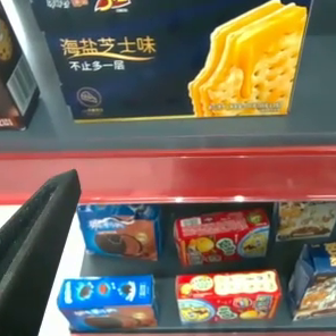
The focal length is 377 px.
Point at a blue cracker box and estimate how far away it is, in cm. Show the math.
Pixel: (172, 56)
Endpoints: (54, 60), (299, 60)
Apparent size = 299 − 54 = 245 px
Real size ≈ 15.0 cm
Depth = focal length × real size ÷ apparent size = 377 × 15.0 ÷ 245 = 23.1 cm
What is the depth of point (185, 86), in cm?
24.4
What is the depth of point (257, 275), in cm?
55.3
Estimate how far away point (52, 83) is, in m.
0.29
